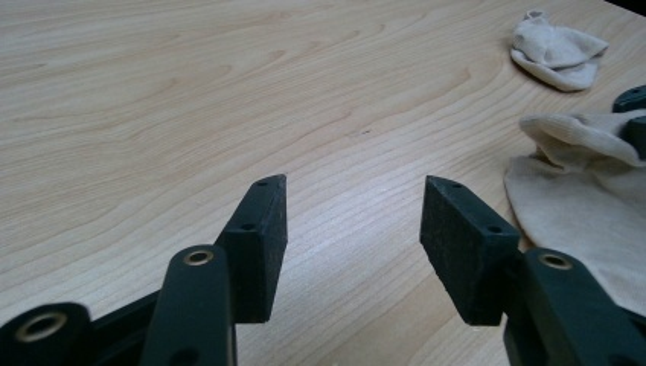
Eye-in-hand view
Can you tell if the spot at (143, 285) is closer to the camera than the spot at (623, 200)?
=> Yes.
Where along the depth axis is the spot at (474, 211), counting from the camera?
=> About 79 mm.
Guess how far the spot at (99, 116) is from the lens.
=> About 215 mm.
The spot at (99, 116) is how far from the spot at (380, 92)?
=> About 199 mm.
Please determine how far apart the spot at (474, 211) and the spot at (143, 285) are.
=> About 144 mm.
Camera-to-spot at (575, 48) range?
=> About 306 mm.
